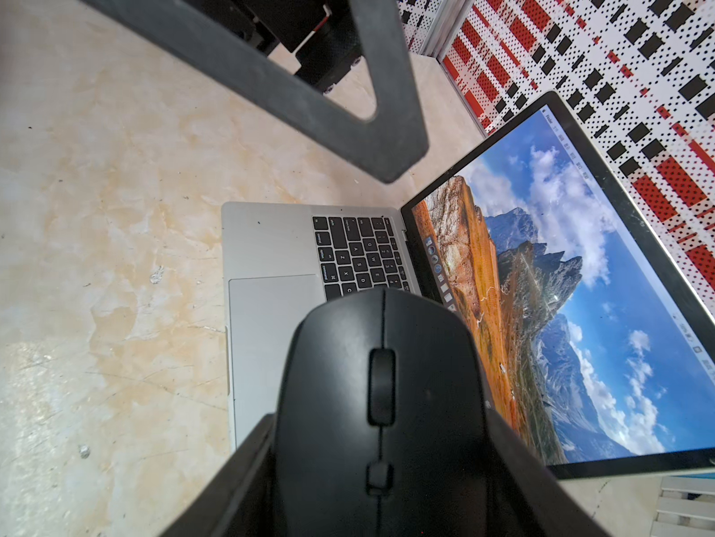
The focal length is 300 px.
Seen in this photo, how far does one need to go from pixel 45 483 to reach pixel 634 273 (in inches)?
16.68

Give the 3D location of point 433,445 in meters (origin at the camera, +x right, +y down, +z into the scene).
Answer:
(0.018, 0.039, 0.071)

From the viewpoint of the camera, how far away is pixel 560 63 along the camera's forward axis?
0.479 m

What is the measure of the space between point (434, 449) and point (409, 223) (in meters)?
0.330

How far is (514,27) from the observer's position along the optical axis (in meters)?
0.536

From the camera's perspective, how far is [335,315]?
8.5cm

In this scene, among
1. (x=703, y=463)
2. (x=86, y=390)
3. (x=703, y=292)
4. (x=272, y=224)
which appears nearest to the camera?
(x=703, y=463)

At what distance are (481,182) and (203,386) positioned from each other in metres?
0.319

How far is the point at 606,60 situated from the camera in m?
0.425

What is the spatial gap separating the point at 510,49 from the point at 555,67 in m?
0.104

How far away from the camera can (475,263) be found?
0.311 metres

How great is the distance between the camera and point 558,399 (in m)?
0.241

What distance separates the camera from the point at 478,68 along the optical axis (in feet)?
2.016

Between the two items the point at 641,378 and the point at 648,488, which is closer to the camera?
the point at 641,378

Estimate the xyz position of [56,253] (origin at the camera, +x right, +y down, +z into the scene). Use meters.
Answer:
(-0.243, -0.011, 0.258)

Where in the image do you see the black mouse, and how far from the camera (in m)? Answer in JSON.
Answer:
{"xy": [380, 372], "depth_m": 0.077}

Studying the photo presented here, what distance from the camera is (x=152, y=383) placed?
0.788 ft

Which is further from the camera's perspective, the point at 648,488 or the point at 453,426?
the point at 648,488
